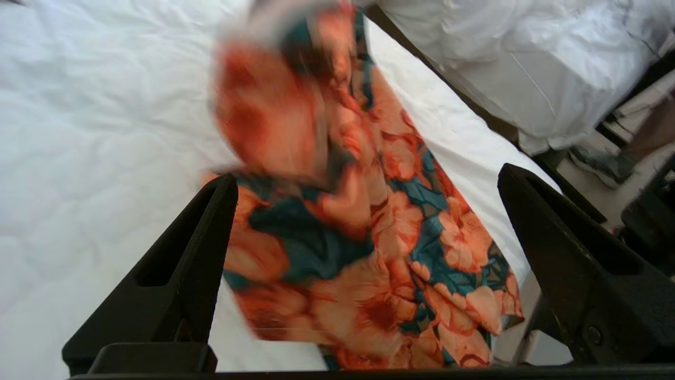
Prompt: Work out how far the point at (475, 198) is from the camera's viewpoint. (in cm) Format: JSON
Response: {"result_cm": 54.0}

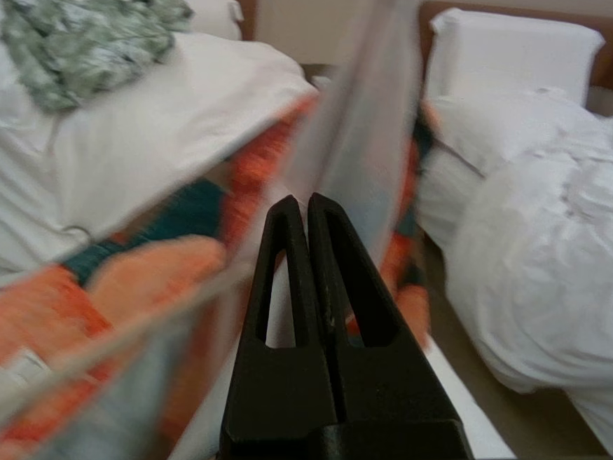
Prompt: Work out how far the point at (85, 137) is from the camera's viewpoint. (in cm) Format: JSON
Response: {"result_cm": 79.6}

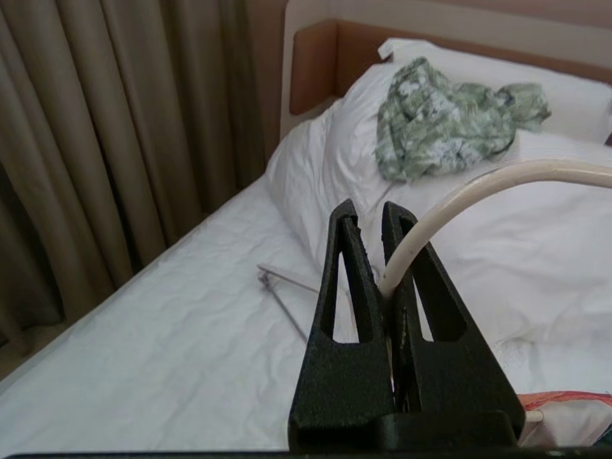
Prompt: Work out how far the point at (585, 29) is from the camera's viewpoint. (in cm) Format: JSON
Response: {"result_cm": 129.1}

